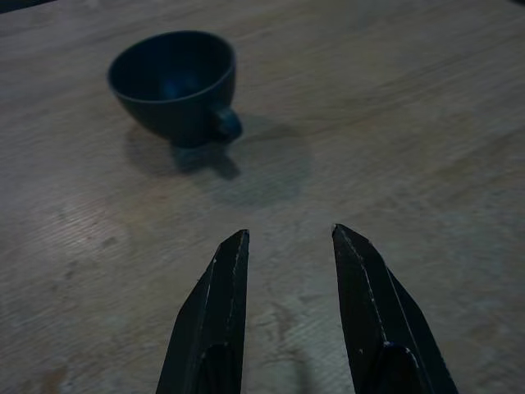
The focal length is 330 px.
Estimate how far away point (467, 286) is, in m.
0.200
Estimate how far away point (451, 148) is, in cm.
26.5
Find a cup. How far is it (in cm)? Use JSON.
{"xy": [172, 80], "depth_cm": 29.7}
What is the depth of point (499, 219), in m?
0.225
